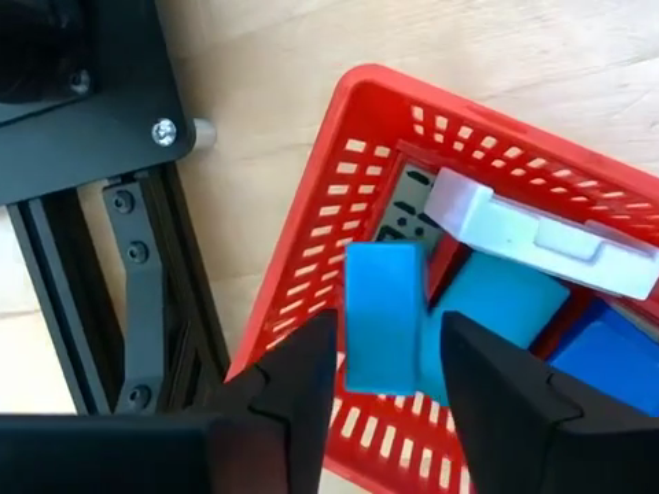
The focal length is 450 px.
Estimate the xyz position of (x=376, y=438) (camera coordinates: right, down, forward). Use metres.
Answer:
(0.016, 0.066, 0.152)

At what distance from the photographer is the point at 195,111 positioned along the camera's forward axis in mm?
189

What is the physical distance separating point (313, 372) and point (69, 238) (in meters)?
0.18

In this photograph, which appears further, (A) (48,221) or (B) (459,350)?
(A) (48,221)

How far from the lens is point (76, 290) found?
8.01 inches

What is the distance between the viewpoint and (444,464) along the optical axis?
155 mm

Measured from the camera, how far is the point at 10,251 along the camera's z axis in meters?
0.23

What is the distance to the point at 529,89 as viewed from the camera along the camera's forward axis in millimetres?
153

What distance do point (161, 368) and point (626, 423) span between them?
0.15 metres

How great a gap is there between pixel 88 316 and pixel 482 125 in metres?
0.19

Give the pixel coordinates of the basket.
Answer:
[313,235]

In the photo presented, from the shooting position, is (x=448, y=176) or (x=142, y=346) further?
(x=142, y=346)

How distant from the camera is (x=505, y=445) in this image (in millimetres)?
70

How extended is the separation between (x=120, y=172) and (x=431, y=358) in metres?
0.14

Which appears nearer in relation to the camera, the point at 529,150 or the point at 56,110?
the point at 529,150

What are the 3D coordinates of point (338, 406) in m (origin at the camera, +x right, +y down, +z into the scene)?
(0.003, 0.057, 0.158)

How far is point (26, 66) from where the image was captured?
14.7cm

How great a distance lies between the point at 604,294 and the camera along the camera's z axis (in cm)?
14.7

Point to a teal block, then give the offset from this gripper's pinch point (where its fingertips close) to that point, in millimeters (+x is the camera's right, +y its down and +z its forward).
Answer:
(499, 302), offset (40, -2, 30)

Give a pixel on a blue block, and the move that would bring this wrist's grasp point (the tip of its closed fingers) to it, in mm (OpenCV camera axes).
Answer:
[382,323], offset (-2, -3, -8)
